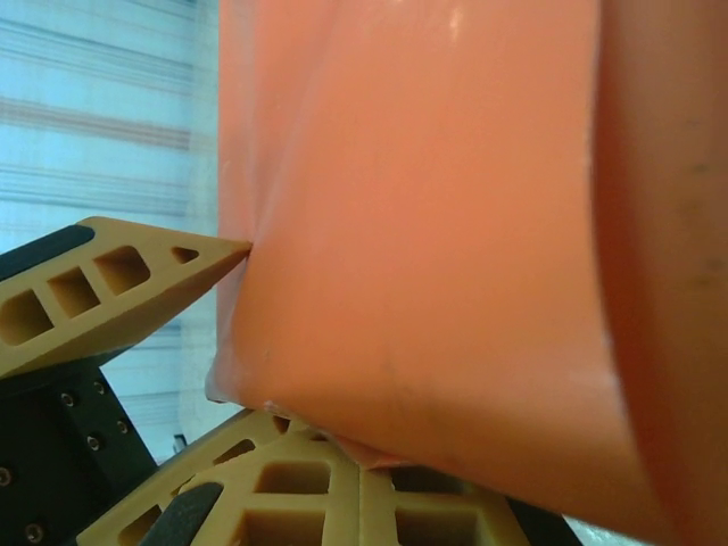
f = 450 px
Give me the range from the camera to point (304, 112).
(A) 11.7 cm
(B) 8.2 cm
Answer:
B
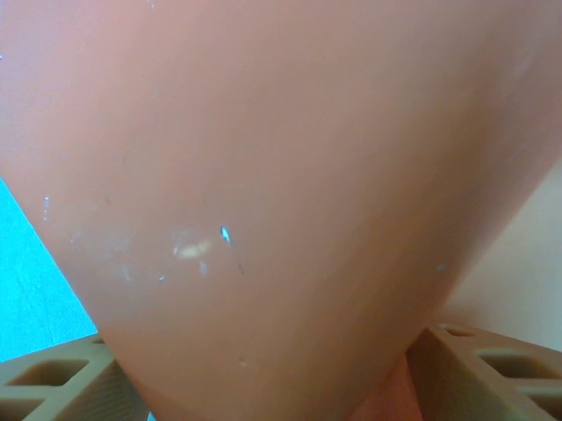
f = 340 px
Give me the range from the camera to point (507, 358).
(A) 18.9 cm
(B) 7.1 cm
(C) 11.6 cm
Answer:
B
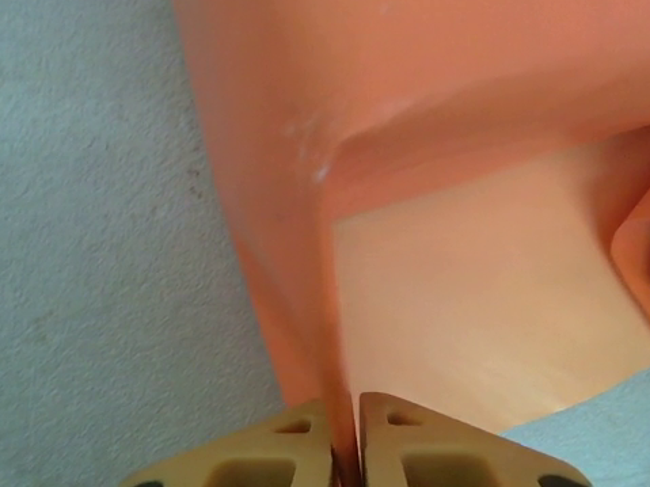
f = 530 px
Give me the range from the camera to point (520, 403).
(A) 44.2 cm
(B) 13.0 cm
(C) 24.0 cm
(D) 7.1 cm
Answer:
B
